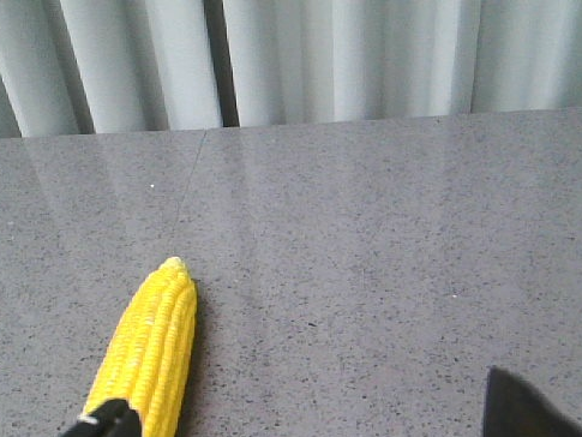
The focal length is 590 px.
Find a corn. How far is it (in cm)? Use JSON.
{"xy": [144, 369], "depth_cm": 32.0}
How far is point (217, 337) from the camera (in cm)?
40.9
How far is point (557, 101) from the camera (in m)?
0.692
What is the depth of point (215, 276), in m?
0.467
